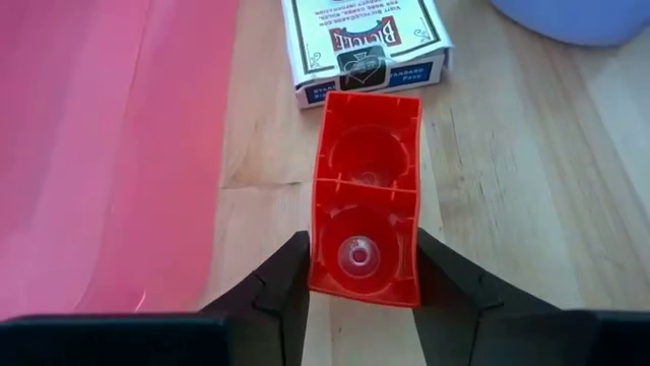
<question>length the red brick @ <367, 207> please</question>
<answer>5.9 cm.</answer>
<question>Can you estimate how far the counter @ <508, 183> is from the red brick @ <367, 207>?</question>
<answer>7.4 cm.</answer>
<question>Can I get the width of the red brick @ <367, 207>?</question>
<answer>3.0 cm.</answer>
